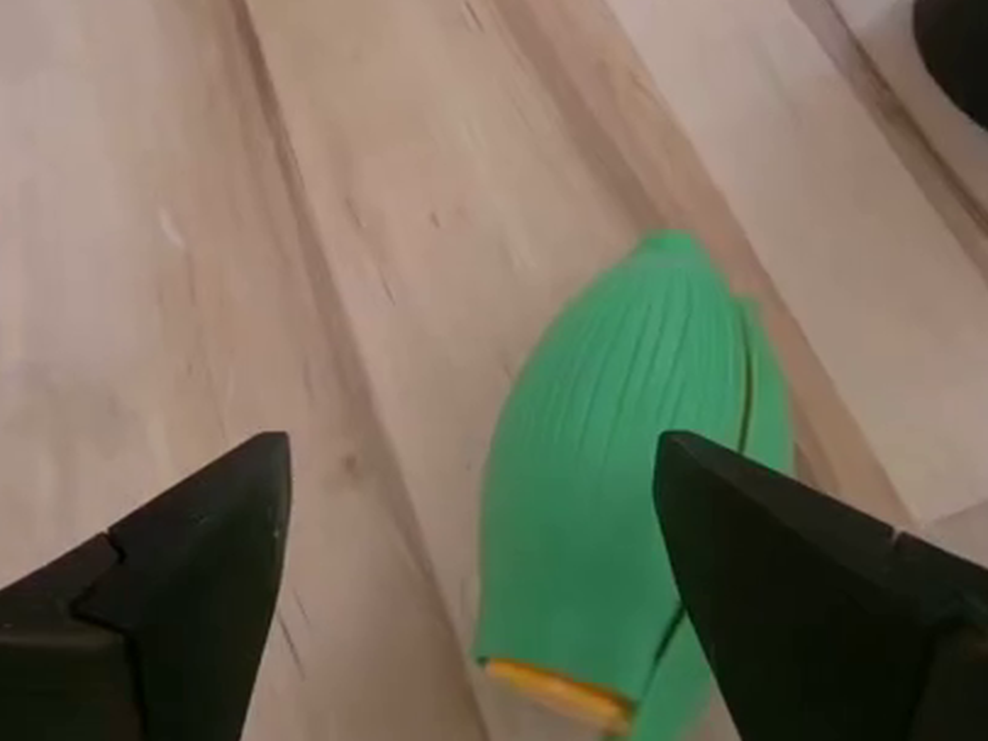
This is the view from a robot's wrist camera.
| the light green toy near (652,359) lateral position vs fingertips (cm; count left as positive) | -3.0 |
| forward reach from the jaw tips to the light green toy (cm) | 3.0 |
